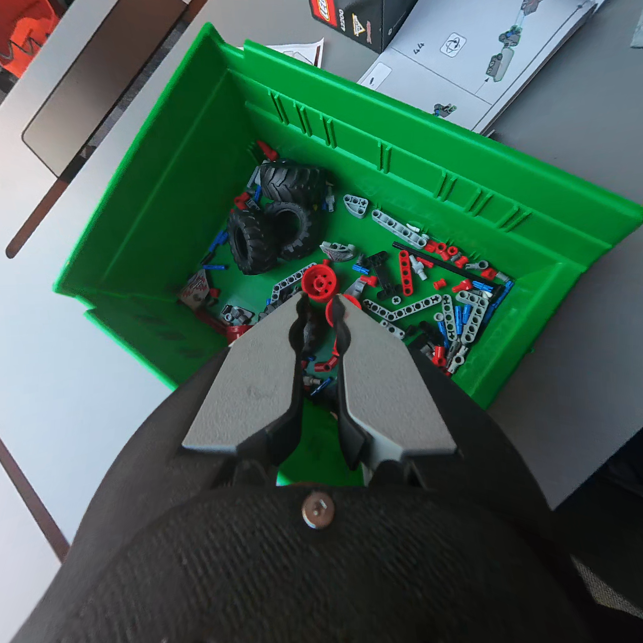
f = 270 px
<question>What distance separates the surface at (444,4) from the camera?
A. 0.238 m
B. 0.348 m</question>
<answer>A.</answer>
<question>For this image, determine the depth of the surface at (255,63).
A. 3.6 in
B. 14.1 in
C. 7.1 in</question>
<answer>C.</answer>
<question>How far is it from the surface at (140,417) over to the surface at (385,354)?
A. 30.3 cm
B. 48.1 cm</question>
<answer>A.</answer>
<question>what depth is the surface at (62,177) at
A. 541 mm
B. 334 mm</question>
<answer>B.</answer>
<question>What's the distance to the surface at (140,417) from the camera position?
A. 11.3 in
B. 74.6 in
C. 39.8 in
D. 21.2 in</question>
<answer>A.</answer>
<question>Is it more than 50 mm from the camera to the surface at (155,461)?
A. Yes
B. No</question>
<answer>A.</answer>
